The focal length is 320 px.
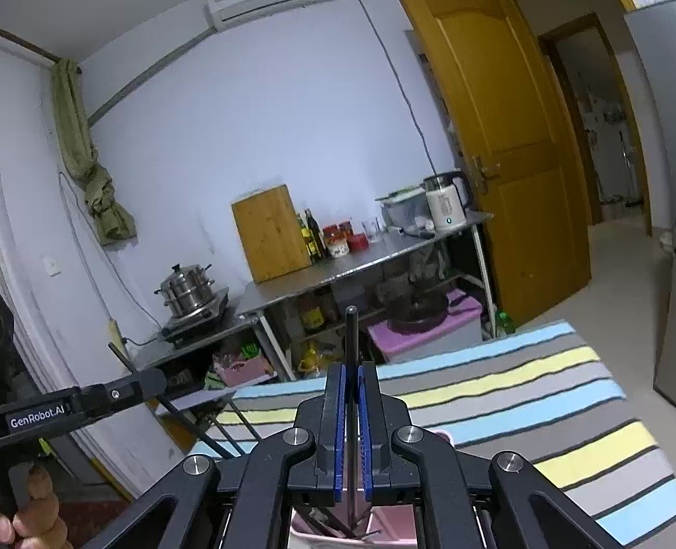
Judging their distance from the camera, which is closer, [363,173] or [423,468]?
[423,468]

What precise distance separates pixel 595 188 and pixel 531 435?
3318 millimetres

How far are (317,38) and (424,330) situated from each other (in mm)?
1661

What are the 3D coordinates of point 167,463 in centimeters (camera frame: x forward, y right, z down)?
(119.9, -84.3, 90.0)

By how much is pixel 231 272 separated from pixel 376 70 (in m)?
1.385

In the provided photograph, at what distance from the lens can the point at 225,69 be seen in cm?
142.0

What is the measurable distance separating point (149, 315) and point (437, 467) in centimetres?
191.5

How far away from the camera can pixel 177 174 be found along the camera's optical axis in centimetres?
151.7

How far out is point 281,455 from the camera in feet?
0.220

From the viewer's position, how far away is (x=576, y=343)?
0.433m

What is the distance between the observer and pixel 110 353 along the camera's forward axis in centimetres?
117.0

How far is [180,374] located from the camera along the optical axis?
54.16 inches

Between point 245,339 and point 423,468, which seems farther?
point 245,339

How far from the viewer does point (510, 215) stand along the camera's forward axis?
145.4 centimetres

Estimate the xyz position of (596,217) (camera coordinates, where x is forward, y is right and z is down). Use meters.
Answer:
(2.449, 2.624, -0.625)

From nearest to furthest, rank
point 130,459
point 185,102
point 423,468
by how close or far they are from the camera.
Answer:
point 423,468 → point 130,459 → point 185,102

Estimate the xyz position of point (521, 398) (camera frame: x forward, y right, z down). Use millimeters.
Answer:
(380, 263, 174)

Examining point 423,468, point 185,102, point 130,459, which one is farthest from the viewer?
point 185,102

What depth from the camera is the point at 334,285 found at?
1634mm

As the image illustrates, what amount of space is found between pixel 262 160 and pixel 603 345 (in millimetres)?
1998

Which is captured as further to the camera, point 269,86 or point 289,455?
point 269,86

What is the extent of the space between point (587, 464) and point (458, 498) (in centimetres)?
35.1

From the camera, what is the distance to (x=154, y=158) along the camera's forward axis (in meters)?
1.472
